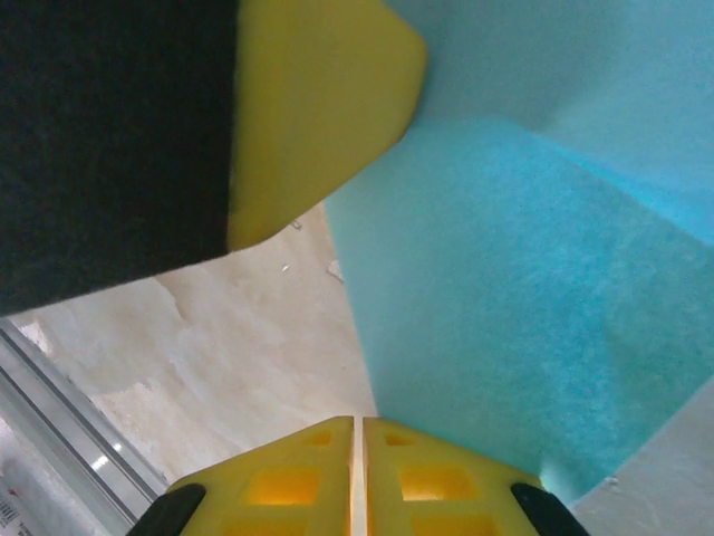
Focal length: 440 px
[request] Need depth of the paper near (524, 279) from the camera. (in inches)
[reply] ~2.9 inches
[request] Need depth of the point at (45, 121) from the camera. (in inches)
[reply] ~1.5 inches
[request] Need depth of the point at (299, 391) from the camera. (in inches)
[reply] ~4.4 inches
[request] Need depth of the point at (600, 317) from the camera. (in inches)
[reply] ~2.8 inches
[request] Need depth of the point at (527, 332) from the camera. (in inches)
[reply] ~3.0 inches
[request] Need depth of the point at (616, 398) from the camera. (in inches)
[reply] ~2.9 inches
